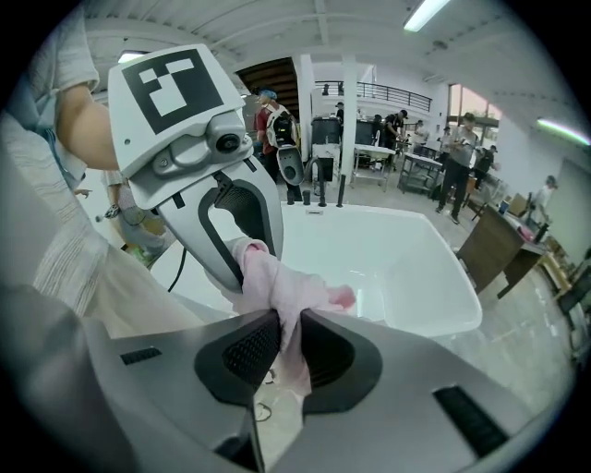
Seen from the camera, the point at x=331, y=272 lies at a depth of 98.4 cm.
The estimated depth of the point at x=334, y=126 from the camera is 230.5 cm.
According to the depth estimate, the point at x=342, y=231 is 87.4 cm from the camera.
